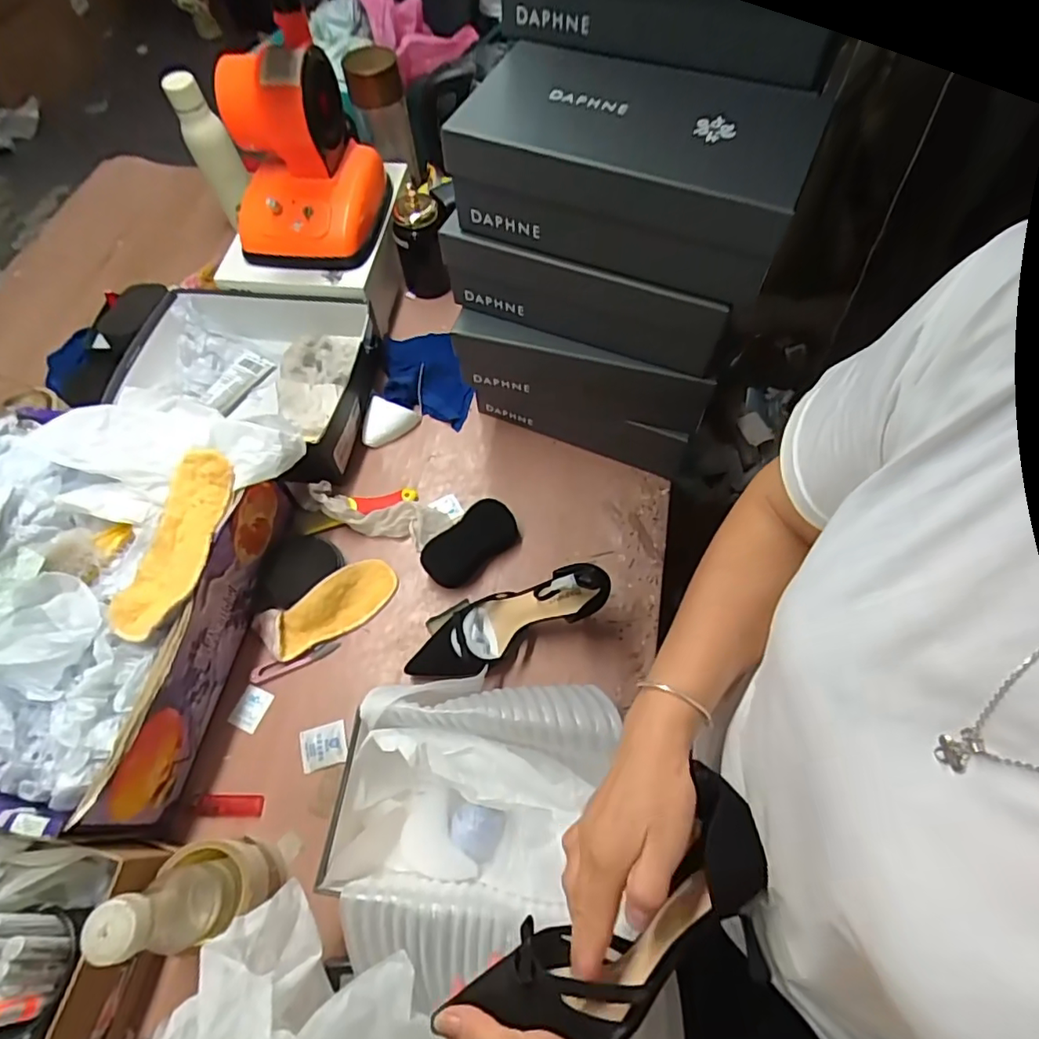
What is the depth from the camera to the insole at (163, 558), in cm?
58.6
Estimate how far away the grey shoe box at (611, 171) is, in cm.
52.5
